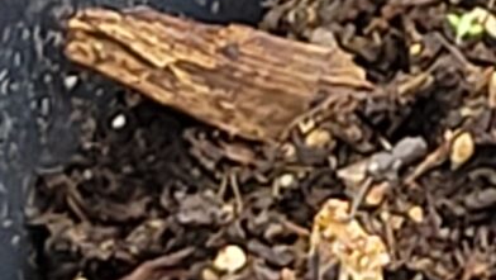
The camera is separated from the bark piece by 10.9 inches.
The 3D distance between the bark piece @ <213, 69> and the spot at <28, 107> comes to 0.6 inches.
The distance from the camera to the spot at <265, 60> comes out to 11.0 inches.
The camera depth at the spot at <353, 147> is 10.8 inches.
From the look of it, the spot at <133, 124> is 11.0 inches from the camera.
